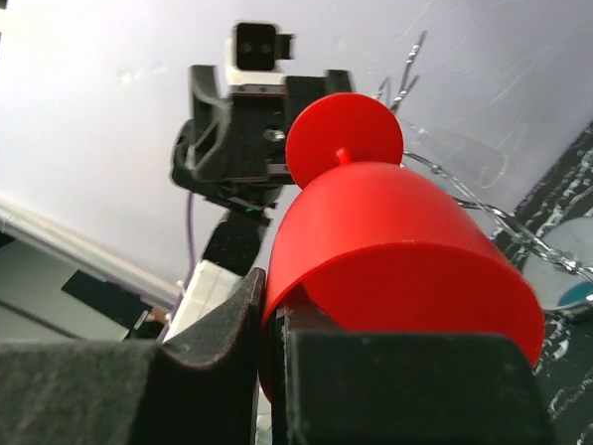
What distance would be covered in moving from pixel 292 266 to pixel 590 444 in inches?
17.77

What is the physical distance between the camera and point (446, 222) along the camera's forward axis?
0.365 feet

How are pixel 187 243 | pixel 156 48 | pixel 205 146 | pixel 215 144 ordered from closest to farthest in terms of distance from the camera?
pixel 215 144
pixel 205 146
pixel 156 48
pixel 187 243

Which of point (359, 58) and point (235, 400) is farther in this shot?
point (359, 58)

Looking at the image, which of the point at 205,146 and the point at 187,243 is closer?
the point at 205,146

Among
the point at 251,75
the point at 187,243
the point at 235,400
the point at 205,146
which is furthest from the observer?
the point at 187,243

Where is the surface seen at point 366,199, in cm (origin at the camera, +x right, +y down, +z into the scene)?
(2.1, -0.7, 11.8)

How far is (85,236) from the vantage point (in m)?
0.838

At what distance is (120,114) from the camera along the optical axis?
2.389ft

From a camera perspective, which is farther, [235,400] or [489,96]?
[489,96]

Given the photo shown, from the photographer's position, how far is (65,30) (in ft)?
2.232

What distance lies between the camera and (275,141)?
0.335 meters

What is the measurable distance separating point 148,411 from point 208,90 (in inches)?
12.03

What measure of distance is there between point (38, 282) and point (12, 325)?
0.395 m

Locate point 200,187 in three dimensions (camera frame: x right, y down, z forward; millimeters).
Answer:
(-103, -37, 416)

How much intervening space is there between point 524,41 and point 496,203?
0.271m

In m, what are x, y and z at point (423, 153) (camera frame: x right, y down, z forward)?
(0.227, -0.123, 0.702)

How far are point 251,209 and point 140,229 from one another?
1.611 ft

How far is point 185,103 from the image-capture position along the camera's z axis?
0.710 m

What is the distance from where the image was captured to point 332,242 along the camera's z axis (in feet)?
0.334

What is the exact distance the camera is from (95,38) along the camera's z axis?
2.234 ft

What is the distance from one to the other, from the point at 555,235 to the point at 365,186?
1.760ft

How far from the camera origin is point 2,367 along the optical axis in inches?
1.23
